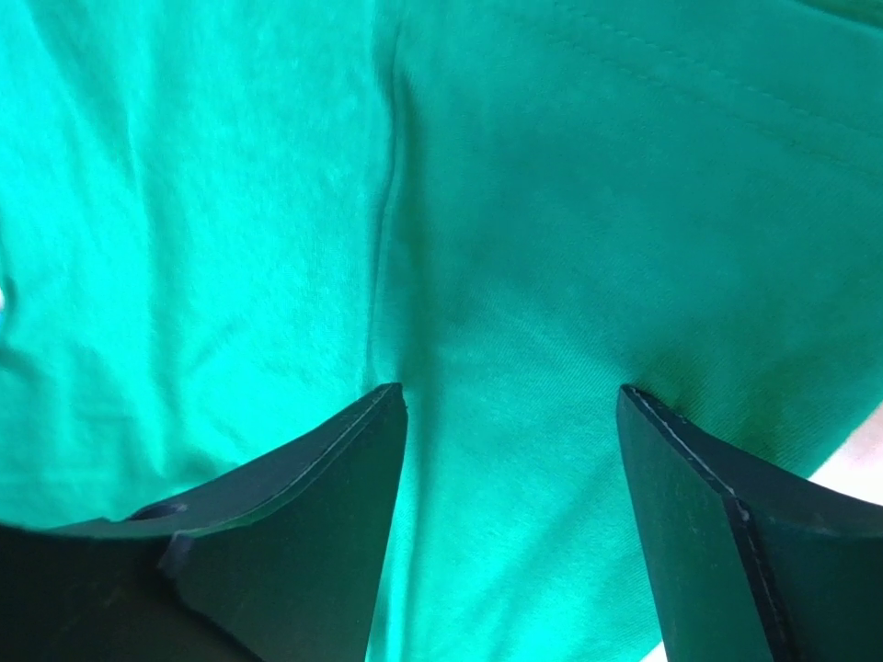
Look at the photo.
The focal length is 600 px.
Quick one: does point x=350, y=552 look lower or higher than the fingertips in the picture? Point x=350, y=552 is lower in the picture.
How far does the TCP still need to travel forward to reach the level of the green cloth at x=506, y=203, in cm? Around 3 centimeters to go.
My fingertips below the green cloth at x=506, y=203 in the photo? Yes.
